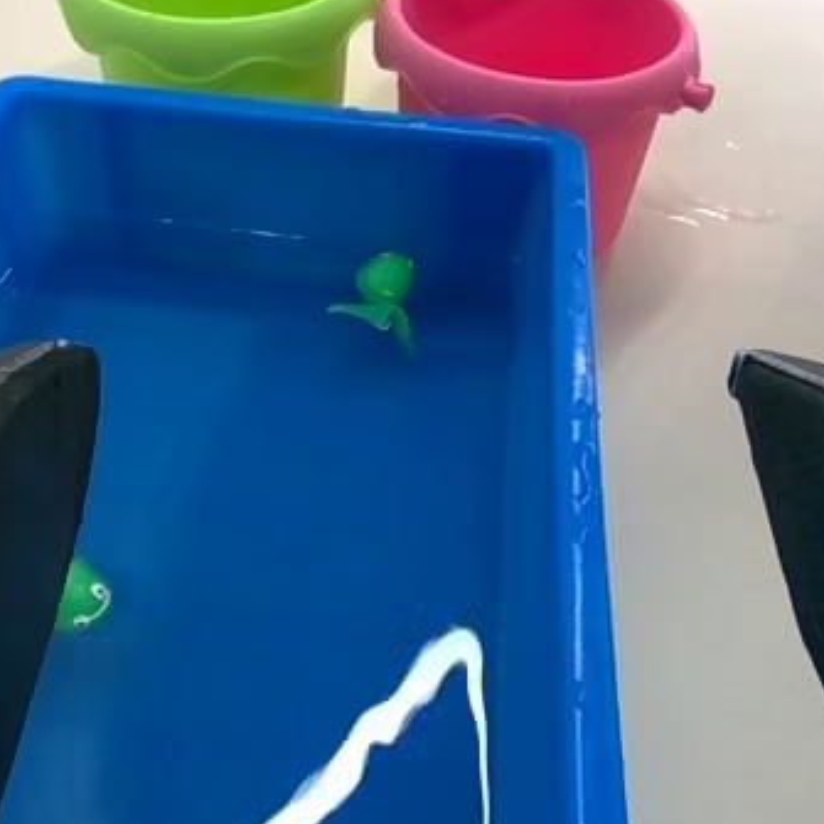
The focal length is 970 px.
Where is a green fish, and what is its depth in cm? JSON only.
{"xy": [384, 276], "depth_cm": 32.6}
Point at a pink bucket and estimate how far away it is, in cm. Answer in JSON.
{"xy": [576, 45], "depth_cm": 38.9}
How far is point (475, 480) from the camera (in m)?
0.285
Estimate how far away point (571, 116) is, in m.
0.309
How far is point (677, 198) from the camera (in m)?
0.427
